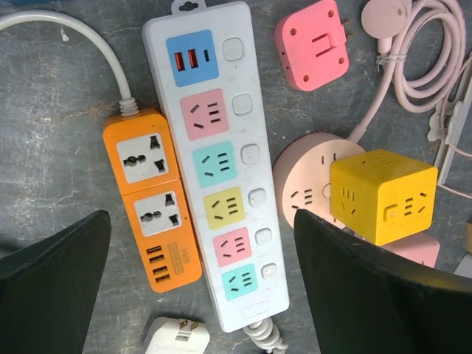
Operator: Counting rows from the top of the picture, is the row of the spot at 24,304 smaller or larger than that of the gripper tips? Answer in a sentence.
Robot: The row number is larger for the spot at 24,304.
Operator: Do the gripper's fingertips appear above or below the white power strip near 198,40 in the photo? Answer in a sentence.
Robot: In the photo, the gripper's fingertips are below the white power strip near 198,40.
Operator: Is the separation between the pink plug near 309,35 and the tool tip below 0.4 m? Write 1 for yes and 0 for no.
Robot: 1
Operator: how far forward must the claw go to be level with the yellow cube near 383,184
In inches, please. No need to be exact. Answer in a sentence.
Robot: The approach-axis offset between the TCP and the yellow cube near 383,184 is 3 in.
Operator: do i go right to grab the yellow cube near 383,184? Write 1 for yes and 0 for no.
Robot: 1
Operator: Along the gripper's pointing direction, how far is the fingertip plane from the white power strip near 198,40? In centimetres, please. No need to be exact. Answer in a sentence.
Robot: The along-axis distance from the fingertips to the white power strip near 198,40 works out to 14 cm.
